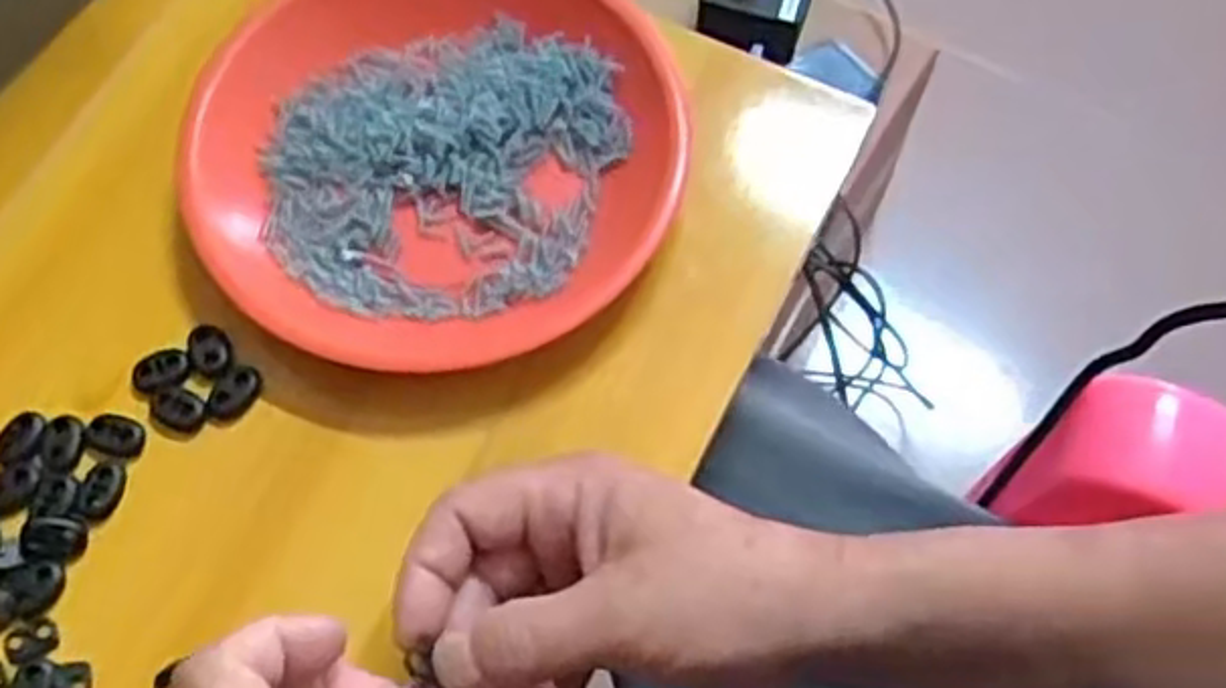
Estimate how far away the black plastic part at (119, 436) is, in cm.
44.2
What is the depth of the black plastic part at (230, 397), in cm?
45.0
